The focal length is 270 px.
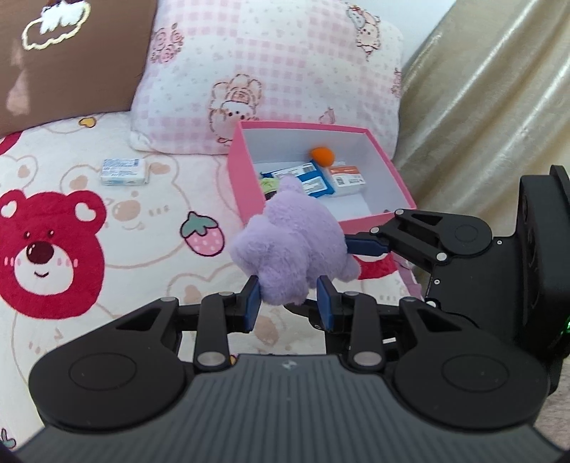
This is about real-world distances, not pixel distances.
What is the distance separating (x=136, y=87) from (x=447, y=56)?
0.88 m

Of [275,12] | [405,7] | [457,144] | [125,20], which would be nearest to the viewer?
[125,20]

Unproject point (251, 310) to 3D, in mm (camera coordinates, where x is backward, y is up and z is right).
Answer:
(-109, -38, -15)

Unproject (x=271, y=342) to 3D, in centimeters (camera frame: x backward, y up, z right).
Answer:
(-34.9, -17.3, -2.2)

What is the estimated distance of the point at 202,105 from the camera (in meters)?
0.43

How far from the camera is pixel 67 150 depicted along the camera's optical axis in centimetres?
35.9

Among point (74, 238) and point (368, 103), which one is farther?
point (368, 103)

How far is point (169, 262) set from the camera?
1.182ft

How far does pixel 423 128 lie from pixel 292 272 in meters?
0.83

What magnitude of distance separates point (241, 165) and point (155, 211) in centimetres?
15.9

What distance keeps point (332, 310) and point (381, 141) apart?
64.3 centimetres

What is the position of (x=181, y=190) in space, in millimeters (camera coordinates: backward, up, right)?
(-428, 52, -180)

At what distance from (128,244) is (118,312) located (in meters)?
0.10

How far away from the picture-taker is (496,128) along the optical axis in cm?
53.6

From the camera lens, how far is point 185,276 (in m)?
0.36

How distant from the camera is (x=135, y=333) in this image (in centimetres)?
6.4

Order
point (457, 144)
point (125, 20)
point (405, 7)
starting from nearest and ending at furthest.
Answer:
point (125, 20)
point (405, 7)
point (457, 144)

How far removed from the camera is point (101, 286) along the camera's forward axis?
0.30 m

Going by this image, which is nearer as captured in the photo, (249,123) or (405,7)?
(249,123)

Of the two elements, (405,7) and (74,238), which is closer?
(74,238)

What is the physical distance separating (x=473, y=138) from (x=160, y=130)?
0.82 metres

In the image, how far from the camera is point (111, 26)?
290mm

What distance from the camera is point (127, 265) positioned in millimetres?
331
